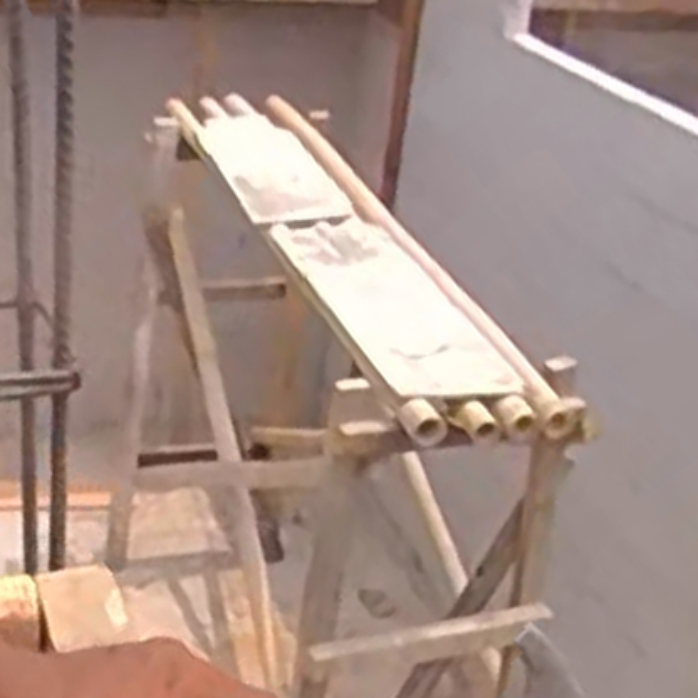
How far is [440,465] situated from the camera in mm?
2866

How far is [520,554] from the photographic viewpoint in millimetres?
2396

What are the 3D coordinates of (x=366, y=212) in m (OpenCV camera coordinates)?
(0.033, -0.278, 2.762)

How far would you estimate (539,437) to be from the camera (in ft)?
7.108

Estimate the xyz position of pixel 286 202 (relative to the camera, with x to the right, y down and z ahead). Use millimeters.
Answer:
(-133, -303, 2779)

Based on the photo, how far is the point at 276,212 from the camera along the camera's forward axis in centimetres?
274.0

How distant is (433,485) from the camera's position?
290.8 cm

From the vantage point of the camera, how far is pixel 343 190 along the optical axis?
2.866m

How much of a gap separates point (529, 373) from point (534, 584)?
1.399 ft

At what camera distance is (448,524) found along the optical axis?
113.87 inches

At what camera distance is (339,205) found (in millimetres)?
2762

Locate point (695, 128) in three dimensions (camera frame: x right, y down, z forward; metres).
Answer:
(0.701, -0.443, 2.837)

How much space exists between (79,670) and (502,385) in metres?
1.746

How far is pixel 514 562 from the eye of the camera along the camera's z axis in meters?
2.438
